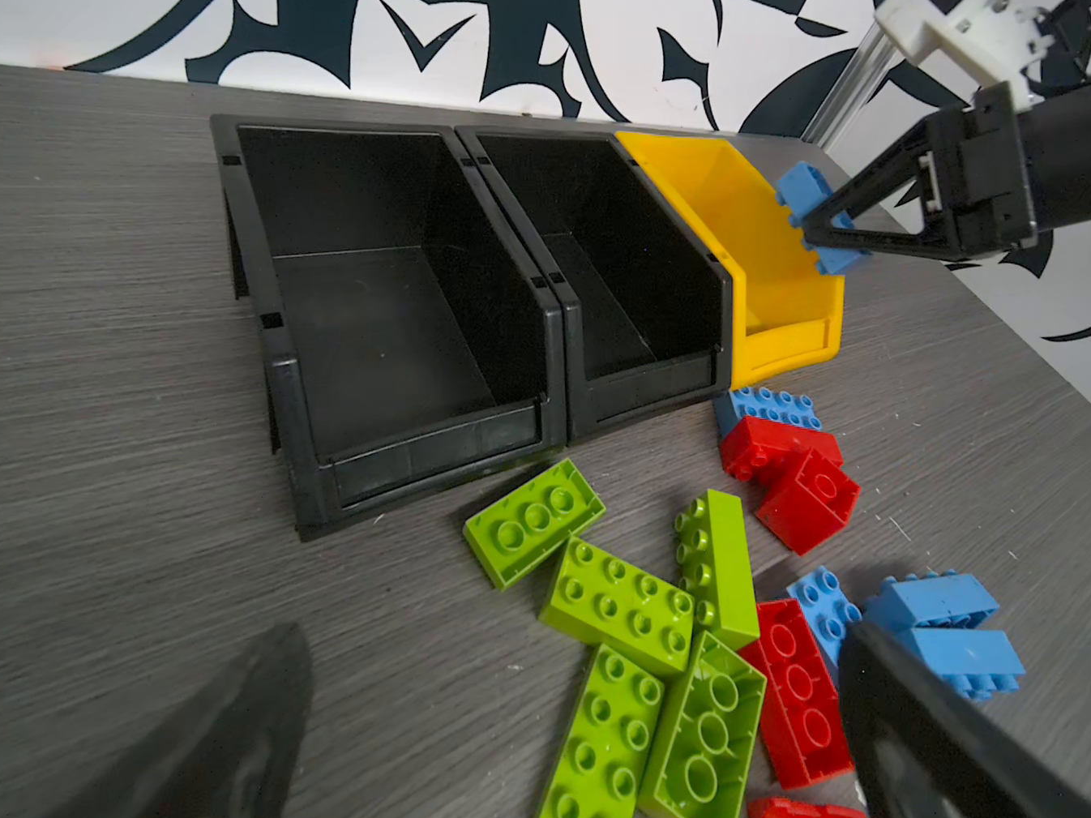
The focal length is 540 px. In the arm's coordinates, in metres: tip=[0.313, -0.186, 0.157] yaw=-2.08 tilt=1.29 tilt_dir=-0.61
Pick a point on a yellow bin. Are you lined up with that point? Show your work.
Yellow bin: at (788, 301)
Where the gripper would land if lowered straight down: (427, 809)
Offset right in the picture ≈ 0.216 m
Offset up in the picture ≈ 0.286 m
Picture right, in the arm's axes = (cos(yaw), sin(yaw)) = (cos(-2.08), sin(-2.08)) = (-0.487, -0.873)
Picture up, in the arm's axes = (-sin(yaw), cos(yaw)) = (0.873, -0.487)
Move = offset right × picture right + offset up × picture up = 0.216 × (-0.487, -0.873) + 0.286 × (0.873, -0.487) = (0.144, -0.328) m
Target = tip + move = (0.313, -0.186) + (0.144, -0.328) = (0.457, -0.514) m
Length of the move = √(0.144² + (-0.328)²) = 0.358 m
Lined up (within 0.02 m)? 0.358 ≥ 0.02, so no
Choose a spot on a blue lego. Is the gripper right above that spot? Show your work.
Blue lego: at (832, 613)
Where the gripper would land if lowered straight down: (427, 809)
Offset right in the picture ≈ 0.185 m
Offset up in the picture ≈ 0.076 m
Picture right, in the arm's axes = (cos(yaw), sin(yaw)) = (cos(-2.08), sin(-2.08)) = (-0.487, -0.873)
Picture up, in the arm's axes = (-sin(yaw), cos(yaw)) = (0.873, -0.487)
Move = offset right × picture right + offset up × picture up = 0.185 × (-0.487, -0.873) + 0.076 × (0.873, -0.487) = (-0.024, -0.199) m
Target = tip + move = (0.313, -0.186) + (-0.024, -0.199) = (0.289, -0.385) m
Length of the move = √((-0.024)² + (-0.199)²) = 0.200 m
Lined up (within 0.02 m)? 0.200 ≥ 0.02, so no
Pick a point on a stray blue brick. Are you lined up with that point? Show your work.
Stray blue brick: at (917, 602)
Where the gripper would land if lowered straight down: (427, 809)
Offset right in the picture ≈ 0.224 m
Offset up in the picture ≈ 0.078 m
Picture right, in the arm's axes = (cos(yaw), sin(yaw)) = (cos(-2.08), sin(-2.08)) = (-0.487, -0.873)
Picture up, in the arm's axes = (-sin(yaw), cos(yaw)) = (0.873, -0.487)
Move = offset right × picture right + offset up × picture up = 0.224 × (-0.487, -0.873) + 0.078 × (0.873, -0.487) = (-0.041, -0.234) m
Target = tip + move = (0.313, -0.186) + (-0.041, -0.234) = (0.272, -0.420) m
Length of the move = √((-0.041)² + (-0.234)²) = 0.238 m
Lined up (within 0.02 m)? 0.238 ≥ 0.02, so no
